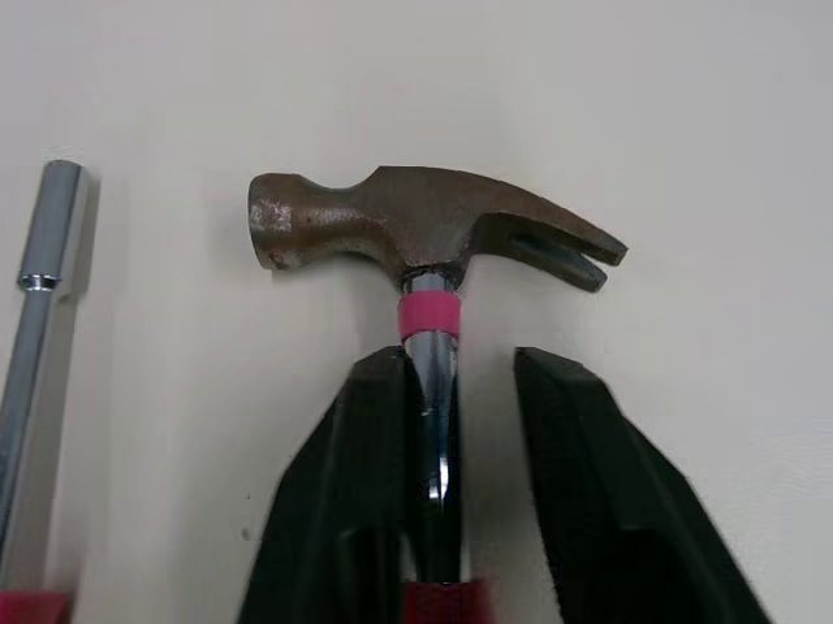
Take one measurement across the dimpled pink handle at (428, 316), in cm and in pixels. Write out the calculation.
Physical size ≈ 1.2 cm
Edge pixels: (398, 316), (460, 316)
Size in the image = 460 - 398 = 62 px
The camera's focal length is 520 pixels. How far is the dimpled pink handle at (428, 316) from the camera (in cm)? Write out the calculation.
Distance from the camera = focal length * physical size / size in the image = 520 * 1.2 / 62 = 10.1 cm
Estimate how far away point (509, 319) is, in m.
0.109
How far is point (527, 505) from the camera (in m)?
0.093
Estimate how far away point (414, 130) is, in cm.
13.1
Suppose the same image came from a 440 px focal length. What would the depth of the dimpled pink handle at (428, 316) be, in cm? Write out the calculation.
Distance from the camera = focal length * physical size / size in the image = 440 * 1.2 / 62 = 8.5 cm
